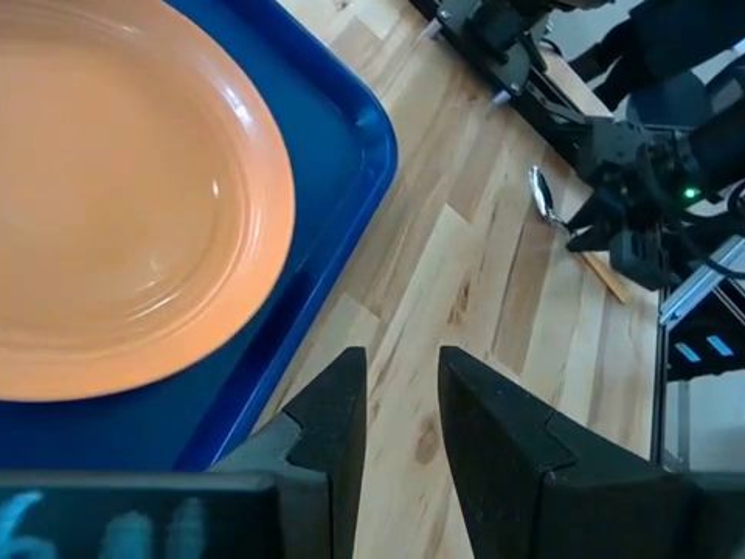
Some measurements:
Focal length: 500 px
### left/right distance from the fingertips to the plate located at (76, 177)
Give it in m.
I'd say 0.169 metres left.

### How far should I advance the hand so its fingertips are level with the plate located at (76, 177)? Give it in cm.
Still 18.3 centimetres.

